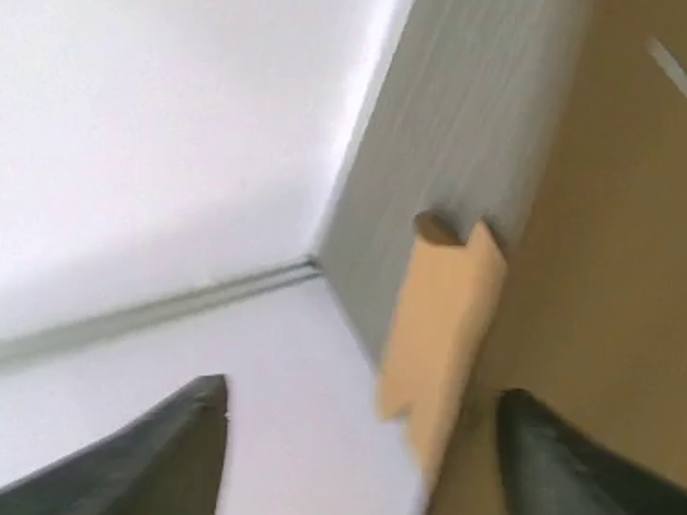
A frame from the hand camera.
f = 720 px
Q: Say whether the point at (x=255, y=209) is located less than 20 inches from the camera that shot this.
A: no
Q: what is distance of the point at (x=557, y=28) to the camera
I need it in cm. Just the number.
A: 51.5
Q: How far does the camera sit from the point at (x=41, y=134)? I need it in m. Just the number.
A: 0.653
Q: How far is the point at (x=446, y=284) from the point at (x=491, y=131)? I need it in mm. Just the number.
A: 172
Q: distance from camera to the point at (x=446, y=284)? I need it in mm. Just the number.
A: 710
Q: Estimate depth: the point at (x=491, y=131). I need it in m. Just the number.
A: 0.603
